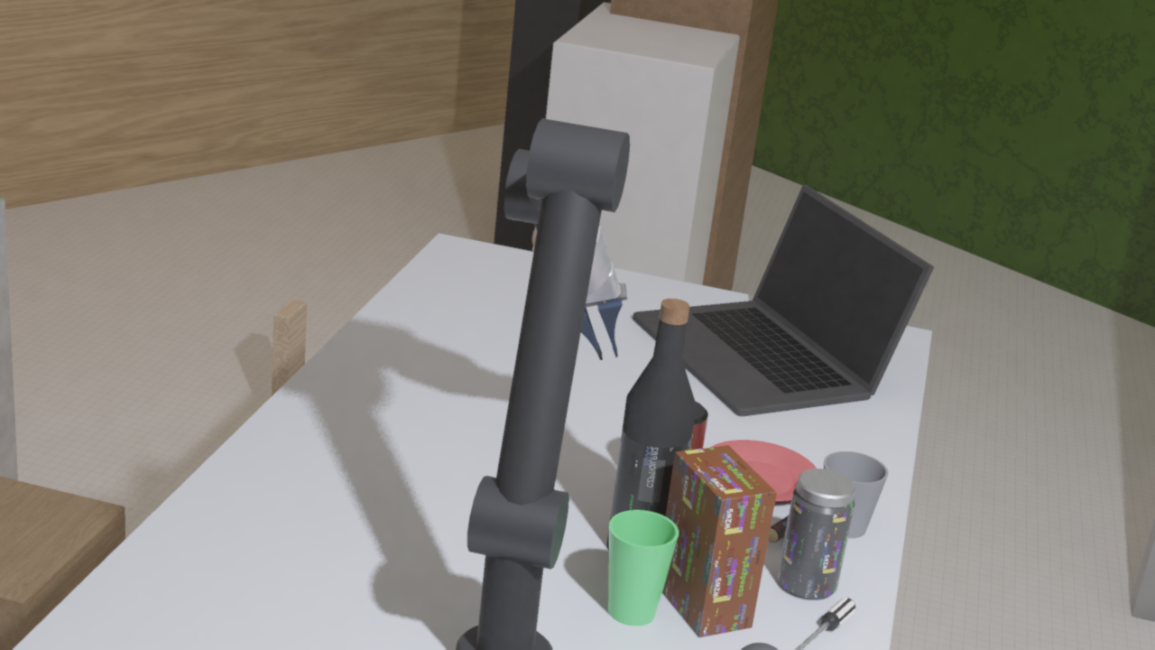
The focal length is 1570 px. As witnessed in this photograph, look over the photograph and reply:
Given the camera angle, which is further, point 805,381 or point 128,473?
point 128,473

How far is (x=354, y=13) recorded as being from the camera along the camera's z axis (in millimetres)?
5359

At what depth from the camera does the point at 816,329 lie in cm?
228.0

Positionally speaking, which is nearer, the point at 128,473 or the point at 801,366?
the point at 801,366

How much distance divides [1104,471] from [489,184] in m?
2.346

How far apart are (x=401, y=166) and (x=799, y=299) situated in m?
3.323

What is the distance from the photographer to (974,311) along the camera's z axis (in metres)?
4.810

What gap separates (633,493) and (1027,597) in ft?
6.395

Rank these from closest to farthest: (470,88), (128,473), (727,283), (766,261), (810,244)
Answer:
(810,244) → (128,473) → (727,283) → (766,261) → (470,88)

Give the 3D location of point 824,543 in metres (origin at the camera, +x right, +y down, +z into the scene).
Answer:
(0.262, 0.233, 1.666)

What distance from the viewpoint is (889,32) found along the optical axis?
5326 millimetres

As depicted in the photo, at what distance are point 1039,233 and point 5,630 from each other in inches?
140.17

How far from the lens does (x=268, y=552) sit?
1.675m

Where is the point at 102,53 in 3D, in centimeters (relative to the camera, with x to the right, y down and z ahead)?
(-144.5, -82.5, 476.5)

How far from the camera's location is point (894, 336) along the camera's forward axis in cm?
214.2

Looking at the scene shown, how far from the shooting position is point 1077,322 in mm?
4819

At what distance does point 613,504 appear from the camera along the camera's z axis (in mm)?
1730

